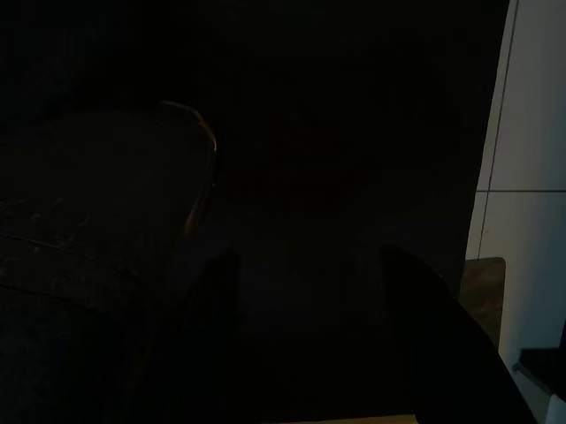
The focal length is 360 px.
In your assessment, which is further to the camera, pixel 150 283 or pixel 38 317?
pixel 150 283

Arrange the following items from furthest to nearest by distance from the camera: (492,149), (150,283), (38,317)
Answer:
(492,149)
(150,283)
(38,317)

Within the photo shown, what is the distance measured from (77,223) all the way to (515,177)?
0.997m

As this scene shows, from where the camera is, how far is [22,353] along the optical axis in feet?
0.250

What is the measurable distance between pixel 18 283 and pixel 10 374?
21mm

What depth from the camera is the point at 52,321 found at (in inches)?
3.27

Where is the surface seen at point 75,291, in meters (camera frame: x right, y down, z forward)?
(-0.052, 0.023, 0.088)

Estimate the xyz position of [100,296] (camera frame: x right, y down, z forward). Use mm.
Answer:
(-47, 25, 91)

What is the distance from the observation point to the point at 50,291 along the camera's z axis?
8.6 cm

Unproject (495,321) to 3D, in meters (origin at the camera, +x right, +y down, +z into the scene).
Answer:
(0.600, 0.341, 0.971)

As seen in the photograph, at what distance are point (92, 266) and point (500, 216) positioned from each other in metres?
1.006

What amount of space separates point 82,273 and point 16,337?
0.019 metres

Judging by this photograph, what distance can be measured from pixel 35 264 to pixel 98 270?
1.4 cm

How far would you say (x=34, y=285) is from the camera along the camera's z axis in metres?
0.085

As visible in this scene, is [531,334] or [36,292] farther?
[531,334]

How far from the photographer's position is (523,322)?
99.1 centimetres

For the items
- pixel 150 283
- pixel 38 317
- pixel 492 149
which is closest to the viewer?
pixel 38 317

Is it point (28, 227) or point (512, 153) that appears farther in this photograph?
point (512, 153)

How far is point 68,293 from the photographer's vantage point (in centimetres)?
8.7

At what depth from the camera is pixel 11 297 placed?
82 millimetres

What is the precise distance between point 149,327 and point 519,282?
111.7 cm

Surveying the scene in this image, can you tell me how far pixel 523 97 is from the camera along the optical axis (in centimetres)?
78.6

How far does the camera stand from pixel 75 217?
93 mm
